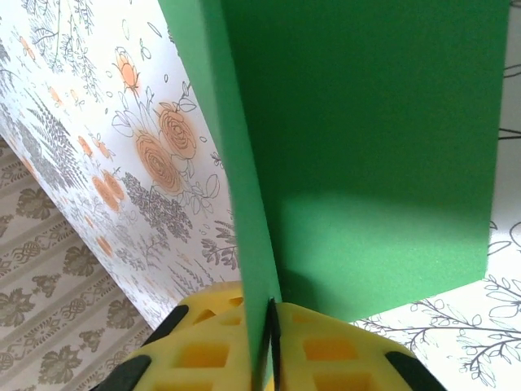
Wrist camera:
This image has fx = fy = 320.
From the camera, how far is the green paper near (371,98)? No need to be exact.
3 inches.
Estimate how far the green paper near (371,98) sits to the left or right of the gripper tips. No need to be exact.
1 inch right.
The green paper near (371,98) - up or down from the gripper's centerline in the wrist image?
Up.
